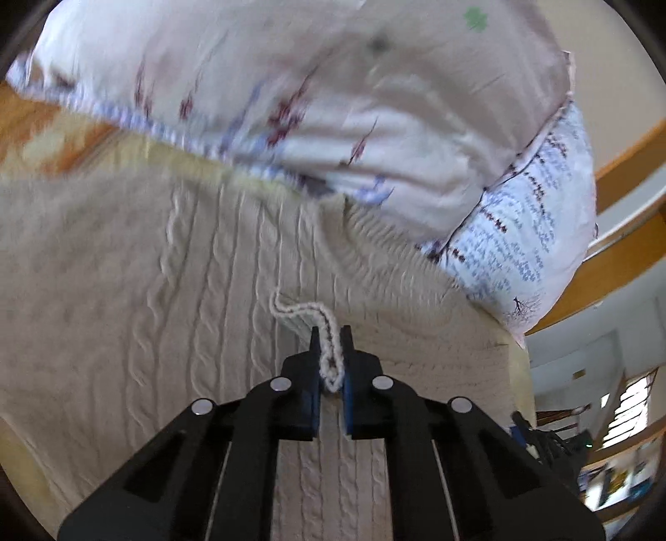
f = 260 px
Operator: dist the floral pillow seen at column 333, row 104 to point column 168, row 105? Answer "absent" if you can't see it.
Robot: 11.1 centimetres.
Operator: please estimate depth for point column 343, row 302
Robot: 18.3 centimetres.
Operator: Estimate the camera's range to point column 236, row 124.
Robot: 13.9 centimetres.
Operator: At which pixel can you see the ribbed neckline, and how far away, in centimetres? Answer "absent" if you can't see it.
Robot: column 375, row 233, 23.0 centimetres
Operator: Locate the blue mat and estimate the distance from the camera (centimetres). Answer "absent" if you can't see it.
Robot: absent
